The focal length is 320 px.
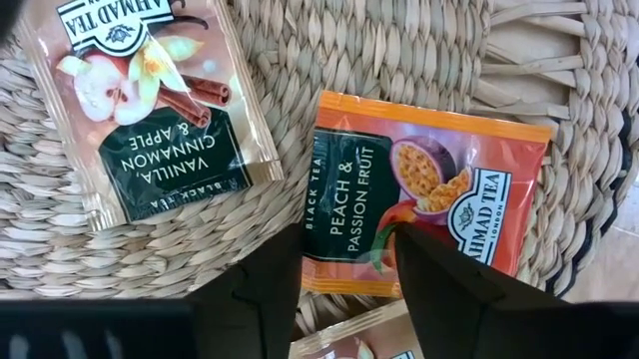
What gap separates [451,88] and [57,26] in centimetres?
12.3

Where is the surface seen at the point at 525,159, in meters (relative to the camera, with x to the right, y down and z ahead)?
(0.067, -0.008, 0.105)

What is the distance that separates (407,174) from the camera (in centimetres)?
10.2

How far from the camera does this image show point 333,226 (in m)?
0.104

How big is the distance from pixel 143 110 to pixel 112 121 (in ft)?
0.036

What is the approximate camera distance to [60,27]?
0.094 metres

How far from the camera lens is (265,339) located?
0.064 m

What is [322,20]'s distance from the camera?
103mm

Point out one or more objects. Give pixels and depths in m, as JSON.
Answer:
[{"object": "pale sachet", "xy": [151, 104], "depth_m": 0.096}, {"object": "orange peach sachet", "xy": [424, 203], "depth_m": 0.103}]

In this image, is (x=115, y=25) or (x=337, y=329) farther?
(x=337, y=329)

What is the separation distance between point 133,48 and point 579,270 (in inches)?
6.60

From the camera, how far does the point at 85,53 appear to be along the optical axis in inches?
3.69

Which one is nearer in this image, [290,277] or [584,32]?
[290,277]

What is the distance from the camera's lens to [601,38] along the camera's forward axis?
0.109m

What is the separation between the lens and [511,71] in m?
0.109

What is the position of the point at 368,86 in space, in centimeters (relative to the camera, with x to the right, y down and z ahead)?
(1.6, -3.2, 10.7)

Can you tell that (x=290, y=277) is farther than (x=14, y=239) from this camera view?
No

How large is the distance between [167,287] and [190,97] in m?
0.065
